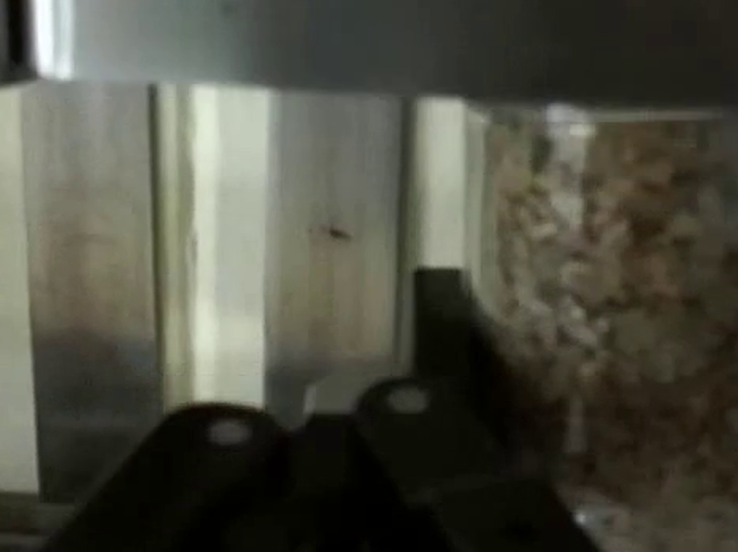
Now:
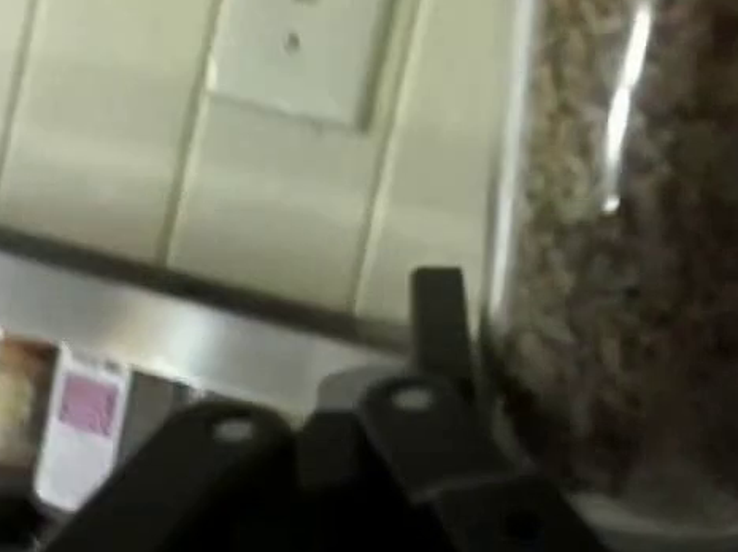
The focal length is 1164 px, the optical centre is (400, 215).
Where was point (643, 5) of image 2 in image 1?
moved
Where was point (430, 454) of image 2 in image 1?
on the gripper
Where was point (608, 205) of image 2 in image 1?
moved
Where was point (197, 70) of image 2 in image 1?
out of view
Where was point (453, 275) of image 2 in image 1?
on the gripper
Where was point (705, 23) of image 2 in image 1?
moved
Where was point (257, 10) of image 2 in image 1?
out of view
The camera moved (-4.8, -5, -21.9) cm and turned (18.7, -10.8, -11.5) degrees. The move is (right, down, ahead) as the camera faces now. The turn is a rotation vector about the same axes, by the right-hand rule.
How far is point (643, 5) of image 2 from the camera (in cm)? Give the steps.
Same point in image 1: it moved, so can't triangulate
Depth ≈ 11.4 cm
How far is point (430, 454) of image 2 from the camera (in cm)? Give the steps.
Same point in image 1: it moves with the camera, so can't triangulate
Depth ≈ 11.5 cm
